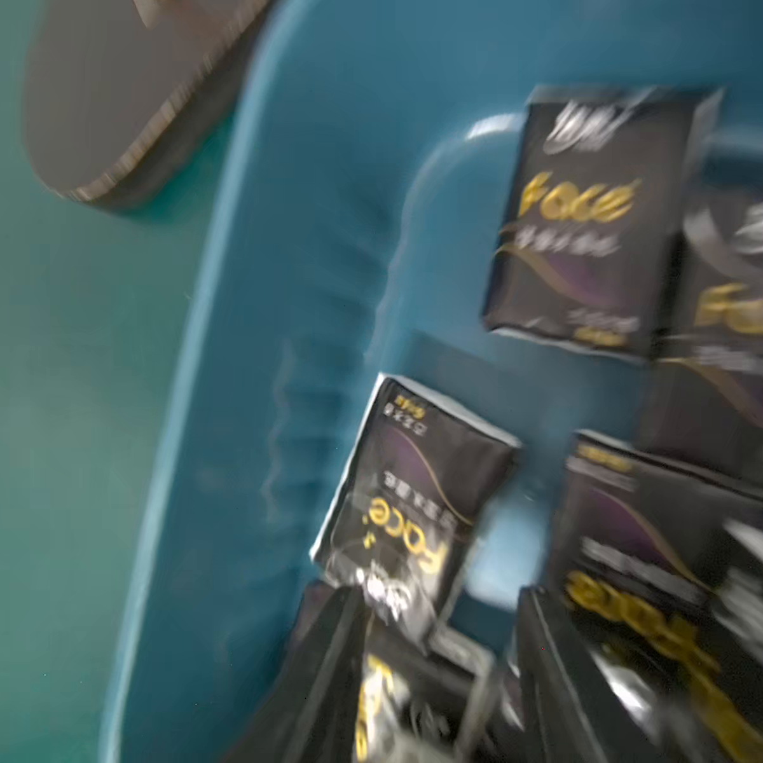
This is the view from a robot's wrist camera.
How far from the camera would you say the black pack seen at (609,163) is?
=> Approximately 10.9 centimetres.
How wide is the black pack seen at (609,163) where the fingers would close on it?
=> Approximately 4.3 centimetres.
